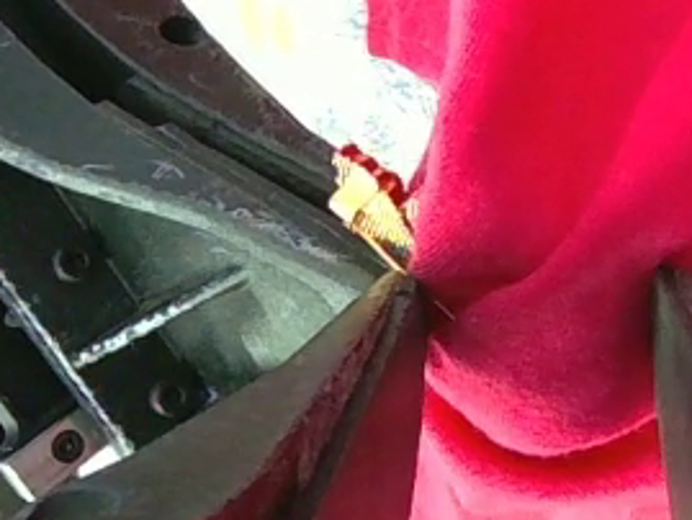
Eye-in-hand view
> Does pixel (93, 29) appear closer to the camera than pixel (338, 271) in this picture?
Nope
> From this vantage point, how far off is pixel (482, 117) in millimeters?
128
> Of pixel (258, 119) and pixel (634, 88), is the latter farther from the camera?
Nope
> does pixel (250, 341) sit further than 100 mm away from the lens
Yep
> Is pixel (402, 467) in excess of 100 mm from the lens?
Yep
